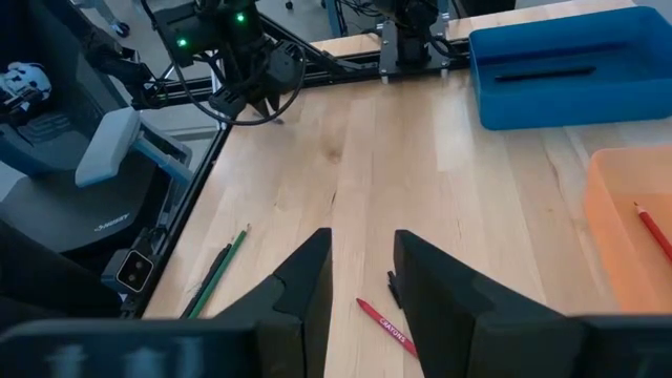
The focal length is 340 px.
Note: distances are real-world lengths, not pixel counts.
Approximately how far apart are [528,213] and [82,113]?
118.1 cm

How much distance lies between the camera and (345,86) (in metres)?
0.664

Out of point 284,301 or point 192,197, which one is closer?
point 284,301

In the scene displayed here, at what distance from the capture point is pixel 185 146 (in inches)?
45.99

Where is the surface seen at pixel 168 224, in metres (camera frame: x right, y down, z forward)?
(-0.260, 0.059, 0.528)

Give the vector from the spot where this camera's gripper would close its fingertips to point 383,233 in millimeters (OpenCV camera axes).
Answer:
(50, 41, 322)

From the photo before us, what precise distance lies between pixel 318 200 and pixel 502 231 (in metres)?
0.241

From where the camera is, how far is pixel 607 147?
43.6cm

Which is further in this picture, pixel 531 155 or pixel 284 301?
pixel 531 155

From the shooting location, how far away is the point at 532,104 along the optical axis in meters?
0.454

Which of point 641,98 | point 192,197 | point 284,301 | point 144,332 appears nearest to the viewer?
point 144,332

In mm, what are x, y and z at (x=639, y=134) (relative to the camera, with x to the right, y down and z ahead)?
(394, -66, 437)

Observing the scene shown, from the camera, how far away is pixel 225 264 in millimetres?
452

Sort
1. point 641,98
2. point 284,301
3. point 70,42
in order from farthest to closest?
1. point 70,42
2. point 641,98
3. point 284,301

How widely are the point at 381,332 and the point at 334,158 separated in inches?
10.88

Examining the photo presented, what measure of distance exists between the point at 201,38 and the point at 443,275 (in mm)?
496

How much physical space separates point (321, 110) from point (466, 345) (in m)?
0.595

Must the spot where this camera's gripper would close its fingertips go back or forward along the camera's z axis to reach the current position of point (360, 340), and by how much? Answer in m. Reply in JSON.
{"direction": "forward", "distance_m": 0.244}

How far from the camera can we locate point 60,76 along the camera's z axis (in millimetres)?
929

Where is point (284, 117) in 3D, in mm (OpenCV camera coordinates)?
(-98, -130, 644)

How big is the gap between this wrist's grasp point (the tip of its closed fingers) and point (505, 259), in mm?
324

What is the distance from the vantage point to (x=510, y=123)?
483mm

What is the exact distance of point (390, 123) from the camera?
0.564 meters

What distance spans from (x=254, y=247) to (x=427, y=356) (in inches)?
15.94

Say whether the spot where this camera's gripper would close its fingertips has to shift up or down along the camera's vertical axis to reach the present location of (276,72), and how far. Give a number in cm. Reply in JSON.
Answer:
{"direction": "up", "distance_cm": 18.6}

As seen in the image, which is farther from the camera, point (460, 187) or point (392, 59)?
point (392, 59)

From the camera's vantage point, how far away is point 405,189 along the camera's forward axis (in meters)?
0.468
